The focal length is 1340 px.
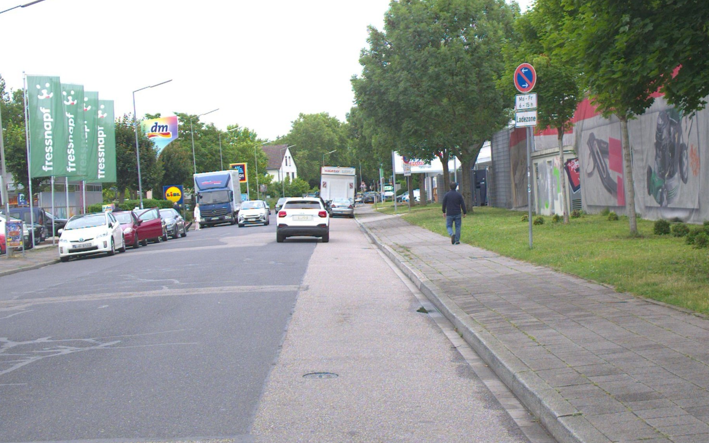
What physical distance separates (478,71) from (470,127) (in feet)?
8.06

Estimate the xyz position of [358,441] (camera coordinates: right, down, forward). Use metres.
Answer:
(0.02, 1.35, 8.29)

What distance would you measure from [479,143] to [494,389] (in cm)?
5193

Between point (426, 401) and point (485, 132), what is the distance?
200 feet

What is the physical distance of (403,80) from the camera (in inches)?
2312

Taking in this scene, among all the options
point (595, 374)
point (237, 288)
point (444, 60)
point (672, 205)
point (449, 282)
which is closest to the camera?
point (595, 374)

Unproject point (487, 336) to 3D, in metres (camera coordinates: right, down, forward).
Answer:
(1.31, 1.12, 13.16)

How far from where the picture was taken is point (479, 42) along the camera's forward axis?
190 ft

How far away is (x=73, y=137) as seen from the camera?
172 ft

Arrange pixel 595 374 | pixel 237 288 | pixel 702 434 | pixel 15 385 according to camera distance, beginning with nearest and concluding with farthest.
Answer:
pixel 702 434 < pixel 595 374 < pixel 15 385 < pixel 237 288

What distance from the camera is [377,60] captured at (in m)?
61.2

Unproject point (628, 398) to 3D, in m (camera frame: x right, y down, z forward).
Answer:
(1.80, 1.15, 8.80)

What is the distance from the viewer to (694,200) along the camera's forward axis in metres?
33.9

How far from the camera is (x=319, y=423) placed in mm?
8888

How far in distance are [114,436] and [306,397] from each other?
205 centimetres

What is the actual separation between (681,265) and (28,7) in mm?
32024

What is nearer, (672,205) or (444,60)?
(672,205)

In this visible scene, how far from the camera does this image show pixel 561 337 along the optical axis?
12.6 metres

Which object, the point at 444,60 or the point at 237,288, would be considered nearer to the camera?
the point at 237,288

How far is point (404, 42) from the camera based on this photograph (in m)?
59.5

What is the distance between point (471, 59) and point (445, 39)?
171 cm

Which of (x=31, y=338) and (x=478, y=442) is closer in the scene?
(x=478, y=442)

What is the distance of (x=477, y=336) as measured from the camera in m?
13.8
